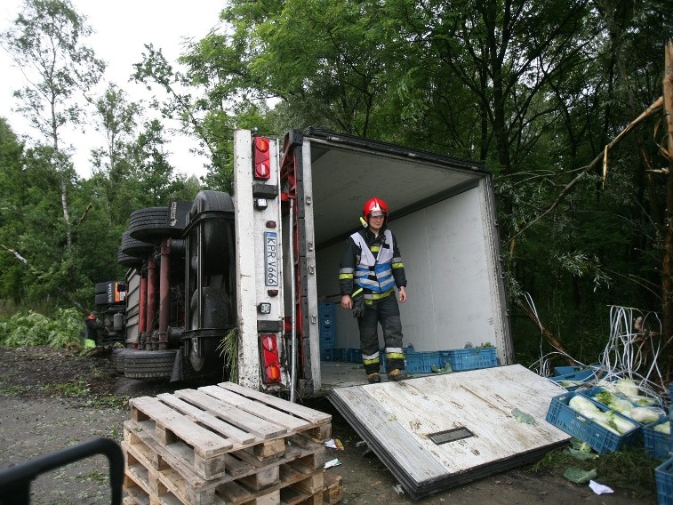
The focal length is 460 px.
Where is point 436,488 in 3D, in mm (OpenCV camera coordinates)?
(697, 1640, 3234)

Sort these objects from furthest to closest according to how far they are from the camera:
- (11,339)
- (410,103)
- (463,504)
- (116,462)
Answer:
(11,339)
(410,103)
(463,504)
(116,462)

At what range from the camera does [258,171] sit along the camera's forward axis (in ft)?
15.1

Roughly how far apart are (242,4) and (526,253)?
1069cm

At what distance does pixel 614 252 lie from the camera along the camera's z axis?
8.46 m

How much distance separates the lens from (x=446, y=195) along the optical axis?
653cm

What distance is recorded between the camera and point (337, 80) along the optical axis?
11013 millimetres

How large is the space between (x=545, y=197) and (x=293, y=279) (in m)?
4.67

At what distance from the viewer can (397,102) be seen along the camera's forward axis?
10083 mm

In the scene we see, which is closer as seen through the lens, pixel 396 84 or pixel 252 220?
pixel 252 220

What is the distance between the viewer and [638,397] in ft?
14.4

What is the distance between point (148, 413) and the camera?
3.04m

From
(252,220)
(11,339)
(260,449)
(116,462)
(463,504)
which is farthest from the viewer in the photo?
(11,339)

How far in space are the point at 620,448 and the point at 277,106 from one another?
10.7 m

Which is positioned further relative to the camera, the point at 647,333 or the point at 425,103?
the point at 425,103

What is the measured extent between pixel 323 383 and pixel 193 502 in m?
2.63

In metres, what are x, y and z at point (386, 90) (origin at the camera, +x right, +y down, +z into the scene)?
(1.16, -3.79, 10.83)

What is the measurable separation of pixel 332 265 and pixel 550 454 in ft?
19.8

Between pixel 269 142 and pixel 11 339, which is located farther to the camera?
pixel 11 339

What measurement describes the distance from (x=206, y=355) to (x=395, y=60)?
6620mm

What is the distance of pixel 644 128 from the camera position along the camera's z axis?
23.5 ft

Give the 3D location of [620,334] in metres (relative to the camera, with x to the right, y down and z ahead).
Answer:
(3.18, 0.92, 5.26)

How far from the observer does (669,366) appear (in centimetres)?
509
